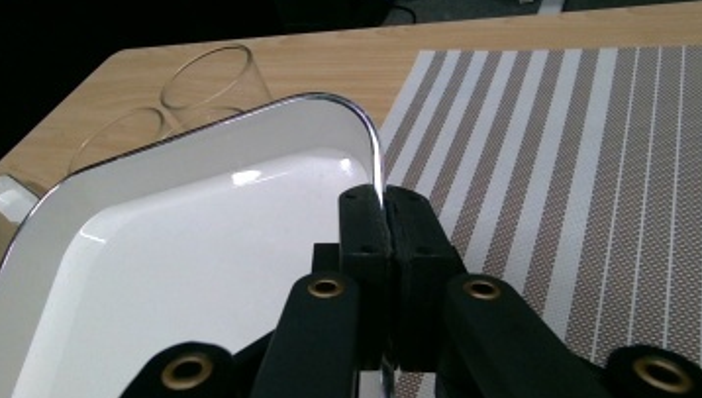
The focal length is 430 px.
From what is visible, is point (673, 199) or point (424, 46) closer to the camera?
point (673, 199)

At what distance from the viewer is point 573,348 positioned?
194 mm

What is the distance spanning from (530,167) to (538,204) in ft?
0.10

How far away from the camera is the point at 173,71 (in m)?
0.53

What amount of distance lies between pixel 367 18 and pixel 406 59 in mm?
1357

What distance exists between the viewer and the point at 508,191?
0.26m

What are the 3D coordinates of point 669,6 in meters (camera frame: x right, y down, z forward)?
(0.233, -0.141, 0.316)

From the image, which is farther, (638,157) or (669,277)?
(638,157)

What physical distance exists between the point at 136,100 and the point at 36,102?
49.7cm

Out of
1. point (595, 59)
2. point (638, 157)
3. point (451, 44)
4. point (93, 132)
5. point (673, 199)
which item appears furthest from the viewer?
point (93, 132)

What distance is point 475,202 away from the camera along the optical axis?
0.861 ft

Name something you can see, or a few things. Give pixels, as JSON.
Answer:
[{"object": "tray", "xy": [173, 257]}]

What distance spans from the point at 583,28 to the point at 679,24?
0.195ft

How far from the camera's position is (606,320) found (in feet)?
0.65

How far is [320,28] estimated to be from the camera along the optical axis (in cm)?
162.2

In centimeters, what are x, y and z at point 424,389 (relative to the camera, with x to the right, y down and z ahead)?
(3.5, 9.2, 20.3)

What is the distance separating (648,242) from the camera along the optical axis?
0.702 feet

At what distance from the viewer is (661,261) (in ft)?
0.68
